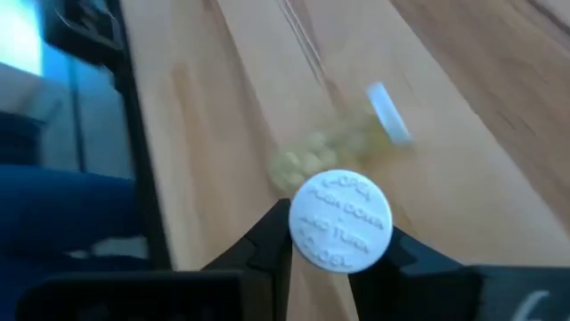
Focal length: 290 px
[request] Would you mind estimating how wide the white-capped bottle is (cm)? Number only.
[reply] 2.4
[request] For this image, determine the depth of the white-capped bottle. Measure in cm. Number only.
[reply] 6.7
